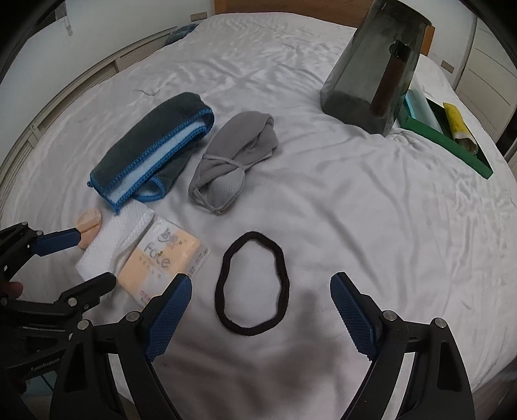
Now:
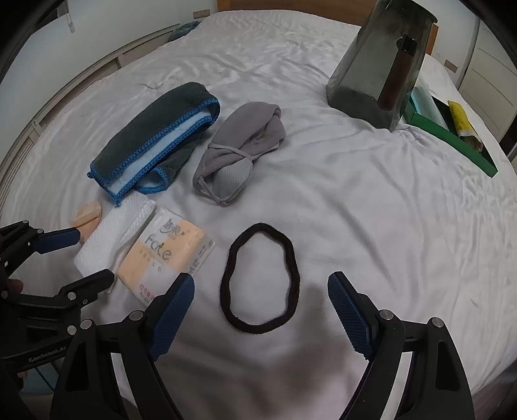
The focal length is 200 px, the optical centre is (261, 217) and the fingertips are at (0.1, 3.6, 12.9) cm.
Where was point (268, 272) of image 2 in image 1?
[259, 278]
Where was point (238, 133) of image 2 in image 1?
[231, 144]
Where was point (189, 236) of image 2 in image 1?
[186, 245]
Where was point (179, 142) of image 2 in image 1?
[175, 152]
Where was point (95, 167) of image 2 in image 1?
[94, 177]
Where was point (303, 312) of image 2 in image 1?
[293, 315]
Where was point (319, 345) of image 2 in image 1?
[309, 346]
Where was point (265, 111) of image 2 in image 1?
[257, 121]
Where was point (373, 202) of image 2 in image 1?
[363, 209]
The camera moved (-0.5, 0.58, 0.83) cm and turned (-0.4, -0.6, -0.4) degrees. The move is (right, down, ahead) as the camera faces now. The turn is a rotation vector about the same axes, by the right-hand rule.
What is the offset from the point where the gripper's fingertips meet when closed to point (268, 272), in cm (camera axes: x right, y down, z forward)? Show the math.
Match in image 1: (259, 278)
Lens distortion: small
With the camera's turn undone = (259, 278) rotated by (0.4, 0.6, 0.4) degrees = (261, 276)
Parallax in x = 261 - 268 = -7 px, too small to triangulate
Estimated depth ≈ 14.2 cm
Right of the camera = (x - centre x) × depth / focal length = (268 - 261) × 14.2 / 200 = 0.5 cm
Down from the camera = (y - centre y) × depth / focal length = (272 - 217) × 14.2 / 200 = 3.9 cm
From the fingertips = (right, down, depth) - fingertips = (0.5, 3.9, 14.2) - (0.1, 3.6, 12.9) = (0.4, 0.3, 1.3) cm
Is that point where the fingertips would close? maybe
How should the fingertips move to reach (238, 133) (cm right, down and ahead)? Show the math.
Match in image 1: (231, 144)
Lens distortion: small
With the camera's turn undone = (231, 144) rotated by (0.4, 0.6, 0.4) degrees = (234, 142)
Parallax in y = 142 - 133 = 9 px, too small to triangulate
Estimated depth ≈ 17.5 cm
Right of the camera ≈ -2.2 cm
Down from the camera ≈ -7.8 cm
From the fingertips = (right, down, depth) - fingertips = (-2.2, -7.8, 17.5) - (0.1, 3.6, 12.9) = (-2.3, -11.4, 4.6) cm
Is that point where the fingertips would close? no
